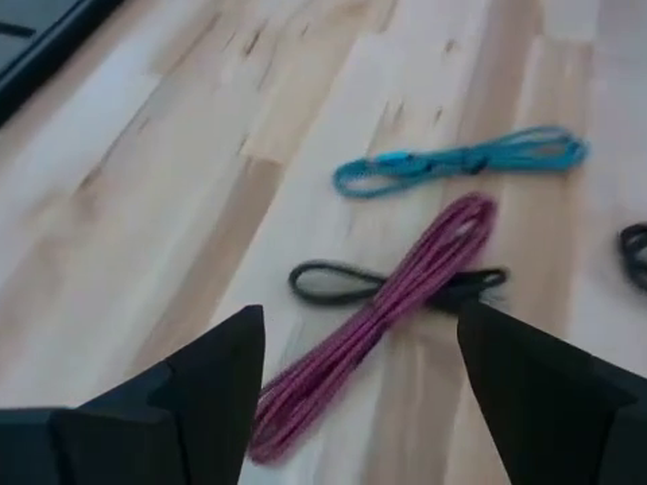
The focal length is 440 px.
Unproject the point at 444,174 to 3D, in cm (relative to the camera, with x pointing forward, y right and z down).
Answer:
(27.5, 7.6, -4.3)

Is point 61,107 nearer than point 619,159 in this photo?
No

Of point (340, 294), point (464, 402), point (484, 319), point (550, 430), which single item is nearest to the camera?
point (550, 430)

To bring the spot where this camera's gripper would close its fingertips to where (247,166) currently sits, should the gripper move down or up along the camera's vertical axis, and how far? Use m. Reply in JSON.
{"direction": "up", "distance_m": 0.071}

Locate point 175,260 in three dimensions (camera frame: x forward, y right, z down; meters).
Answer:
(0.256, -0.087, 0.011)

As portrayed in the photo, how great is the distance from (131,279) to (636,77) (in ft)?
1.20

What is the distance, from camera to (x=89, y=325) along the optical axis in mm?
239

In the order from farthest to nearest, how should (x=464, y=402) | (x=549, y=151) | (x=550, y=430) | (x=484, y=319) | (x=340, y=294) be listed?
(x=549, y=151), (x=340, y=294), (x=464, y=402), (x=484, y=319), (x=550, y=430)

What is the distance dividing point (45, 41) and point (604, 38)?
0.45 meters

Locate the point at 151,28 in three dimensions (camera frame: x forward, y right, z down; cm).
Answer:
(38.3, -15.2, -18.8)

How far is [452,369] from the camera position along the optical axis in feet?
0.70

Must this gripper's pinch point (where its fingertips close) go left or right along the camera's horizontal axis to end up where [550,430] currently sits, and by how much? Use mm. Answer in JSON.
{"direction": "right", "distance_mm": 27}

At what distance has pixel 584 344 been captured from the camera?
0.706 ft

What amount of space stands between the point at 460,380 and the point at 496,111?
0.620 feet

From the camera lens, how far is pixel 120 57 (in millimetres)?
364

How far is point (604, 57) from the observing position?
321mm

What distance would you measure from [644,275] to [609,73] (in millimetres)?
168

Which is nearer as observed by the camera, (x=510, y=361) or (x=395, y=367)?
(x=510, y=361)

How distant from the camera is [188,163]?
0.30m

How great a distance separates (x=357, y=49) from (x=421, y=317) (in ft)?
0.75

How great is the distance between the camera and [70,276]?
0.26 metres

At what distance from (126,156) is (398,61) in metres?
0.21

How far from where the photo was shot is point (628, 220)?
249 millimetres

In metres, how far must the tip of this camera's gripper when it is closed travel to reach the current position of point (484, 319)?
0.03

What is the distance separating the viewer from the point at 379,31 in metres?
0.36

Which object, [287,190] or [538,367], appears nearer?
[538,367]

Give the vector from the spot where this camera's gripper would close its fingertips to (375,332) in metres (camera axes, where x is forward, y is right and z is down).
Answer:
(0.099, 0.015, 0.023)
